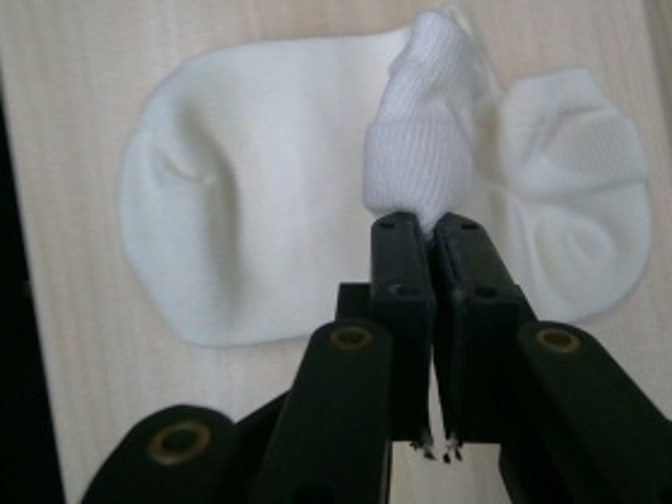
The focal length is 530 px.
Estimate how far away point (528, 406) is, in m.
0.07
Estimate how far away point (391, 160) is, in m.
0.12
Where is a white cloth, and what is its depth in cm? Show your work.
Position in the image: (244, 220)
Edges: (121, 193), (643, 153)
Size in pixels = sqrt((643 - 121)^2 + (193 - 153)^2) = 524 px
True size: about 16.1 cm
Depth = focal length * true size / size in pixels = 530 * 16.1 / 524 = 16.3 cm
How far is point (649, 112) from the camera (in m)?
0.16
